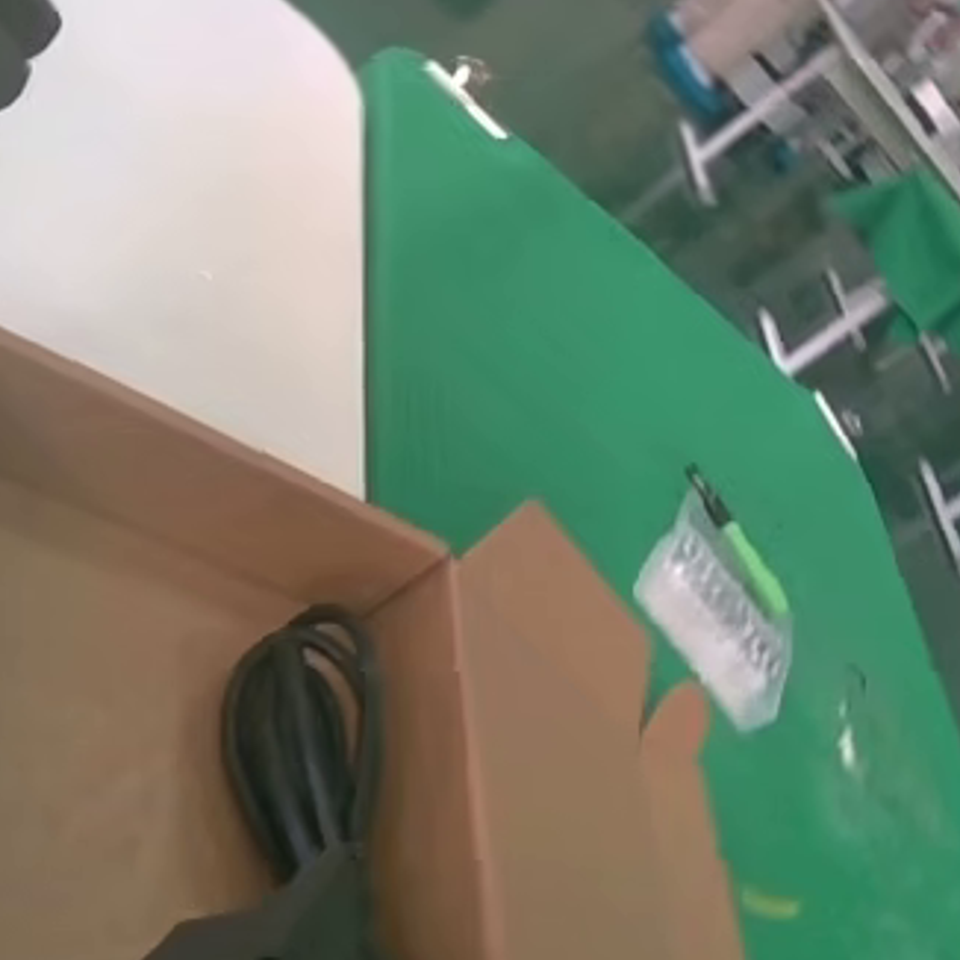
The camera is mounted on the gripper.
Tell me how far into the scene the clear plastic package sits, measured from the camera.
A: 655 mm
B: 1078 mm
A
